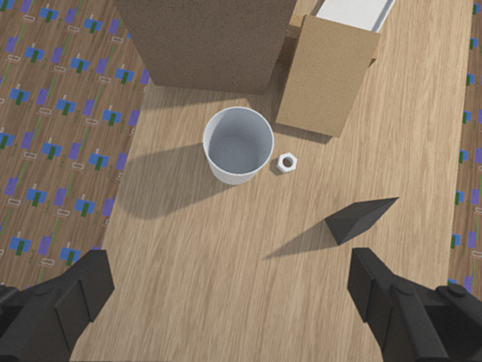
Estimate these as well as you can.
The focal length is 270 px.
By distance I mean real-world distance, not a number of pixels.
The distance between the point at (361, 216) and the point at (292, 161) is 134 millimetres.
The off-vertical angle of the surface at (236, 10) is 0°.
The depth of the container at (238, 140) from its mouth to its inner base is 98 millimetres.
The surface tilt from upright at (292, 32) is 89°.
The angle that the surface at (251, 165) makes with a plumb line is 90°.
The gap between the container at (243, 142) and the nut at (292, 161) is 28 millimetres.
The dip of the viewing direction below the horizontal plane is 81°.
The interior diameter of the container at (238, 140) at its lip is 77 millimetres.
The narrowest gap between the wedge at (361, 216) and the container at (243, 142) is 121 millimetres.
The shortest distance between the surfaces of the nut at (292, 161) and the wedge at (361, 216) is 86 millimetres.
